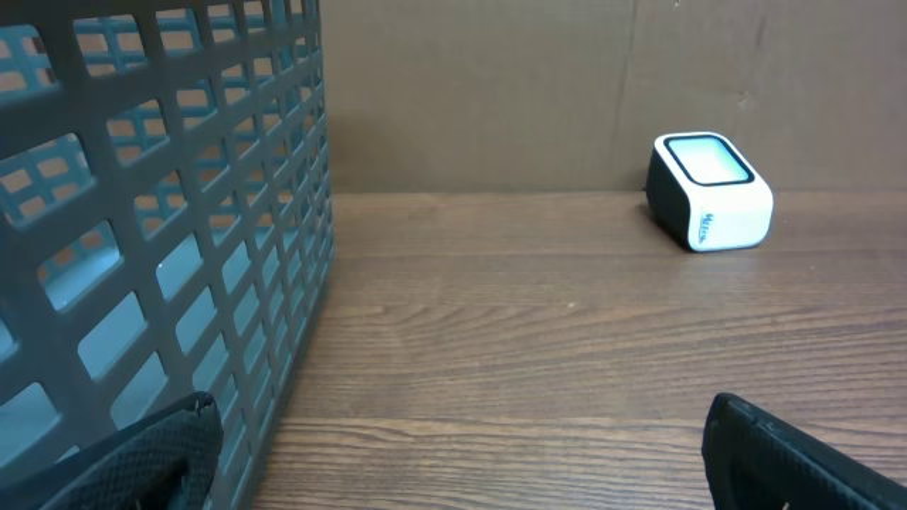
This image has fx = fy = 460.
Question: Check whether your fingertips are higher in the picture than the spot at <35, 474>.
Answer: yes

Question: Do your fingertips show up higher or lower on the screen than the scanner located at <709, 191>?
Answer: lower

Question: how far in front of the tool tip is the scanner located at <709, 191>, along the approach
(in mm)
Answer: 364 mm

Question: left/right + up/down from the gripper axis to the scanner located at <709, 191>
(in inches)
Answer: 9.9 in right and 2.7 in down

